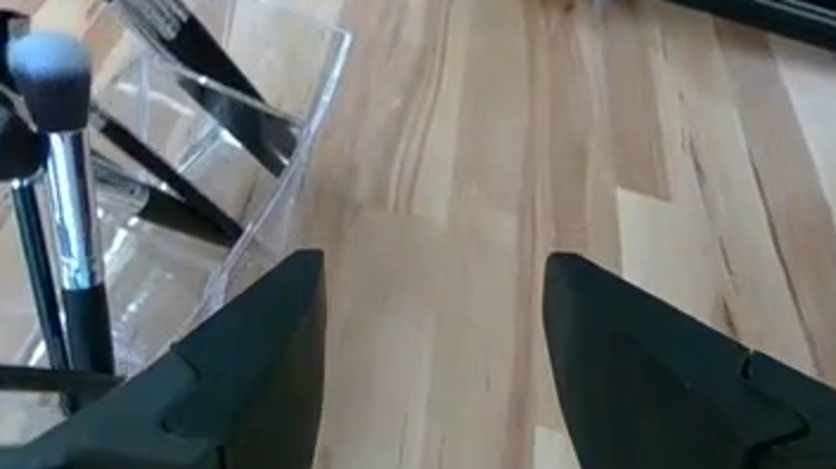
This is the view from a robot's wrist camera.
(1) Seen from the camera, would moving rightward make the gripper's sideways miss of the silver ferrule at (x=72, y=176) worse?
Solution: yes
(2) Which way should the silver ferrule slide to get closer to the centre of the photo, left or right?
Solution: right
